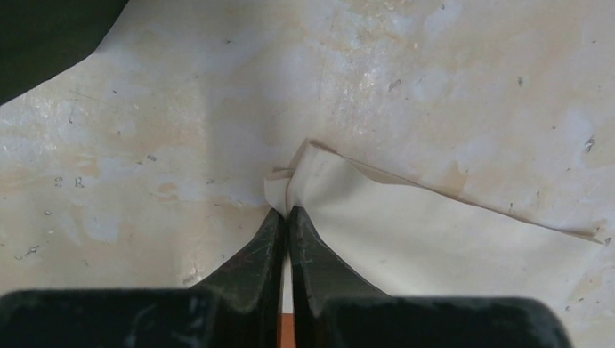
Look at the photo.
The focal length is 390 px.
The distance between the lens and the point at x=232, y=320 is 42mm.
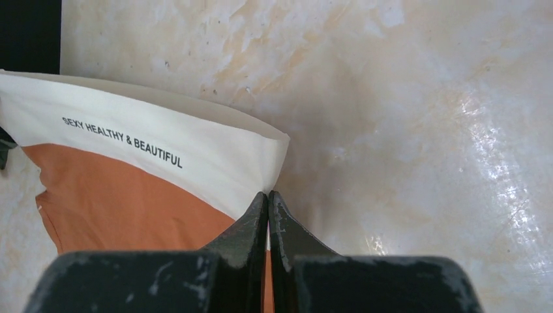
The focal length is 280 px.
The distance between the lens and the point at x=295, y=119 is 196mm.
